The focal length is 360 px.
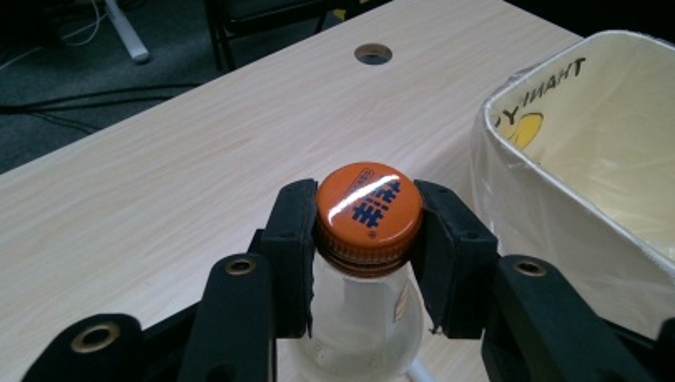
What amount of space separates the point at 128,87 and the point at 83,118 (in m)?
0.21

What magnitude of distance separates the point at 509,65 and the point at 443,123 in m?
0.15

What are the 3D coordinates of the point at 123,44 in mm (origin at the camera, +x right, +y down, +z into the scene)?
(-959, -661, 1591)

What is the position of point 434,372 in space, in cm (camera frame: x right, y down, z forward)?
(6.8, 12.8, 25.3)

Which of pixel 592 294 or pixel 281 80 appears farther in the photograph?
pixel 281 80

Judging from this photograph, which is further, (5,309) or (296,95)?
(296,95)

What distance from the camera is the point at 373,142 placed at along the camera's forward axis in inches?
15.04

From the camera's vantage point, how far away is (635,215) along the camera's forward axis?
0.963 ft

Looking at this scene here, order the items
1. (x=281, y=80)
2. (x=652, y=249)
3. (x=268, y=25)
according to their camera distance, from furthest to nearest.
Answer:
1. (x=268, y=25)
2. (x=281, y=80)
3. (x=652, y=249)

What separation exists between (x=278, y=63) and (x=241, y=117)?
0.10 meters

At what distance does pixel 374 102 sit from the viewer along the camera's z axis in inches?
16.47

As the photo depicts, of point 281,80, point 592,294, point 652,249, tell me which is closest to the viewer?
point 652,249

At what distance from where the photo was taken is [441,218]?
3.32 inches

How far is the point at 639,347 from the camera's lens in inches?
2.40

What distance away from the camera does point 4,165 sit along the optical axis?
46.73 inches

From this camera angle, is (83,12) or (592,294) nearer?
(592,294)

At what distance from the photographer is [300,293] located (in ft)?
0.25

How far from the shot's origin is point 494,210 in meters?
0.20

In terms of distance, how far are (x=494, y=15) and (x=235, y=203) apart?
46.5 centimetres

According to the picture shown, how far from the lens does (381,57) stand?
0.48m

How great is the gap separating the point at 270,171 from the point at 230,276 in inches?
11.65

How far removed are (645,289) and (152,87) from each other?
1604 millimetres

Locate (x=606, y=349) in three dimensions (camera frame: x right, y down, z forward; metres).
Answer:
(0.038, 0.023, 0.051)
